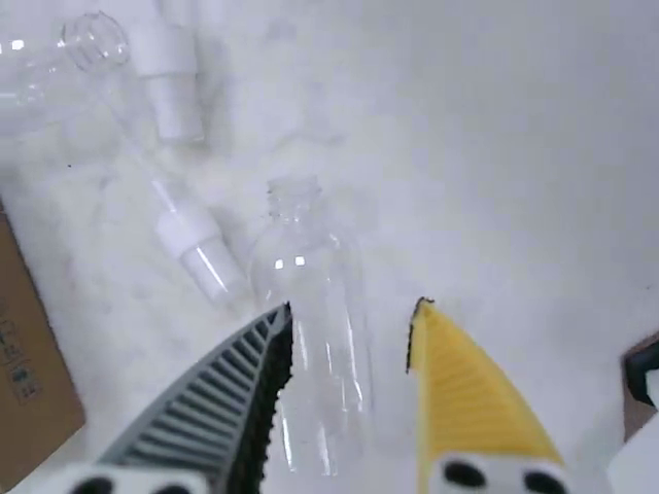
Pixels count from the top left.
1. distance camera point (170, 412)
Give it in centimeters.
Roughly 8.9 cm
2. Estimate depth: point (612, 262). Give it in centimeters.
Roughly 17.3 cm
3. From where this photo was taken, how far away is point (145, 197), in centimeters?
Roughly 22.4 cm
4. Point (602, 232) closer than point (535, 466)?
No
